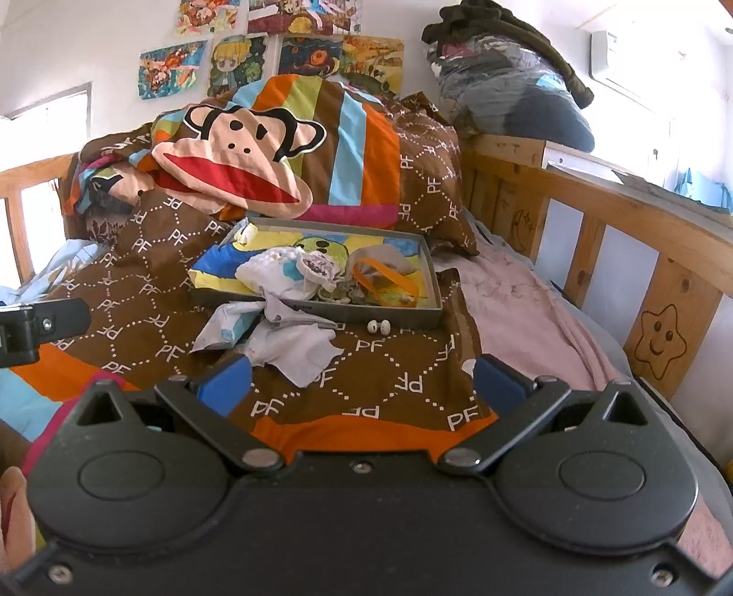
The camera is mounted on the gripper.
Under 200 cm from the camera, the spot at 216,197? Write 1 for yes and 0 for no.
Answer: 1
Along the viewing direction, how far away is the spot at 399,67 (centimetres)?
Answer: Roughly 125.6 cm from the viewpoint.
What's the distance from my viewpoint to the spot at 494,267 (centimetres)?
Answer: Approximately 59.0 cm.
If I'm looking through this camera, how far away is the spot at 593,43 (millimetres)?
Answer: Around 1032 mm.
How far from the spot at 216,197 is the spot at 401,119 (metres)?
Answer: 0.494 m
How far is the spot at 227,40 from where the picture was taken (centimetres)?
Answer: Approximately 122.0 cm.
